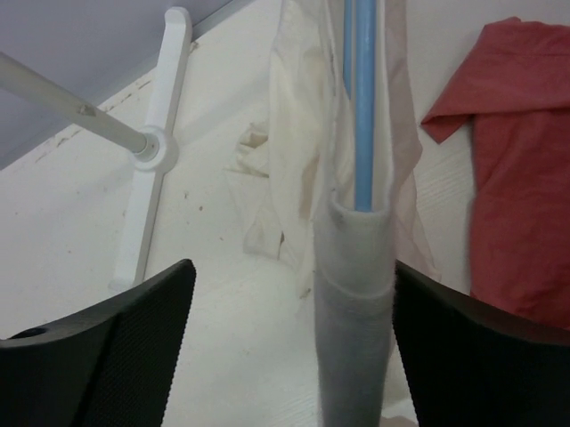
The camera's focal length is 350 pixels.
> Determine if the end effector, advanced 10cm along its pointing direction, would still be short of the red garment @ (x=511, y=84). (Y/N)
Y
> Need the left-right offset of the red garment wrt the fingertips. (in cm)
My estimate is 21.4cm to the right.
